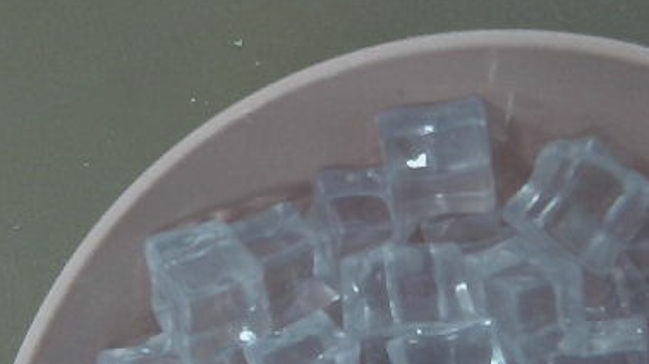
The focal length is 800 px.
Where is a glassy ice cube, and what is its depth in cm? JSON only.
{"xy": [582, 200], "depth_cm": 17.5}
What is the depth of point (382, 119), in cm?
16.8
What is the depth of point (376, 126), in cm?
17.0
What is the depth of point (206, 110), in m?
0.270
